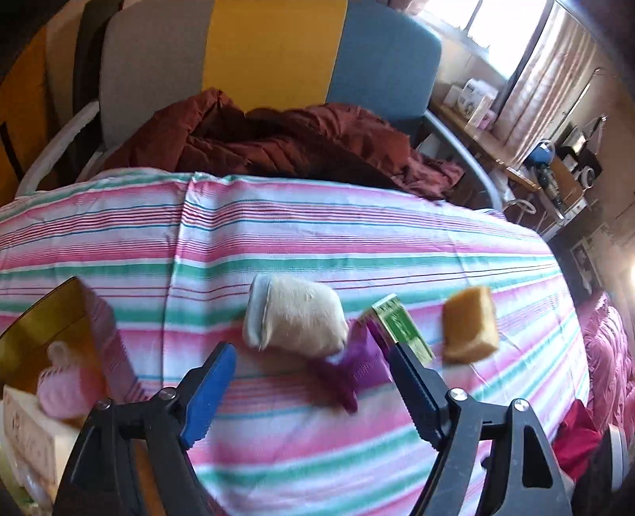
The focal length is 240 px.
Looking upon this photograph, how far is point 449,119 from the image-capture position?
29.48 inches

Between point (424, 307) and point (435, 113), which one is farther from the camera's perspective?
point (435, 113)

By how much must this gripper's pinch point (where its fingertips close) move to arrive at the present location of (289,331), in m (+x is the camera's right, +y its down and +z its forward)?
(-0.015, 0.002, 0.030)

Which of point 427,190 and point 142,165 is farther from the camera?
point 427,190

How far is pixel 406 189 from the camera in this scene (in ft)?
1.200

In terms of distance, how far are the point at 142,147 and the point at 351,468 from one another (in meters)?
0.490

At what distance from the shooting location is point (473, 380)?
0.711ft

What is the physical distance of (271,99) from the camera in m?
0.578

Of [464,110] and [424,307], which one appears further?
[464,110]

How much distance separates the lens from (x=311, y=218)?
264mm

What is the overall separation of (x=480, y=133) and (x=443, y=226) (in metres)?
0.925

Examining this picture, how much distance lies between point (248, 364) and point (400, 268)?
7.41 inches

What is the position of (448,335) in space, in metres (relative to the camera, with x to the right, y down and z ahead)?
(0.148, 0.064, 0.230)

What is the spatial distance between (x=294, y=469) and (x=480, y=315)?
219mm

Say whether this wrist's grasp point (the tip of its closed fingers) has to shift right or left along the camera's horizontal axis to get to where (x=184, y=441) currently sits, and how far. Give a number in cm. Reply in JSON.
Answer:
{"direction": "left", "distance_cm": 3.9}

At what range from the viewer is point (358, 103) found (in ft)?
2.050

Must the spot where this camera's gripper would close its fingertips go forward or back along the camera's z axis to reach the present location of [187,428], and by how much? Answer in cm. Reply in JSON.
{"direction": "back", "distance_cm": 7.1}

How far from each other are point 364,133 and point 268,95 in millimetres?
413

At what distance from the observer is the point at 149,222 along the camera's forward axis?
21.2 cm

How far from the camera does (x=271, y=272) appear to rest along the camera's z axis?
21.9 centimetres

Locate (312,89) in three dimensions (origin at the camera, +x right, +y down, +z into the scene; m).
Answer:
(0.000, -0.559, 0.571)

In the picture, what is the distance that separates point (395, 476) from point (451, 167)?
62.5 centimetres

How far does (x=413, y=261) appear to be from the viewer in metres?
0.273

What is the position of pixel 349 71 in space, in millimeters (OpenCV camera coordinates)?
(113, -618, 533)

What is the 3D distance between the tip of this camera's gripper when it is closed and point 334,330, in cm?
4.1

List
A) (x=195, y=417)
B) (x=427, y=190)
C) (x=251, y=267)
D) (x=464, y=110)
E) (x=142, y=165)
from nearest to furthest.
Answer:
(x=195, y=417)
(x=251, y=267)
(x=142, y=165)
(x=427, y=190)
(x=464, y=110)

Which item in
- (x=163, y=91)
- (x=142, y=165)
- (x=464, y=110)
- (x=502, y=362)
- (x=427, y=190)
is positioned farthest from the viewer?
(x=464, y=110)
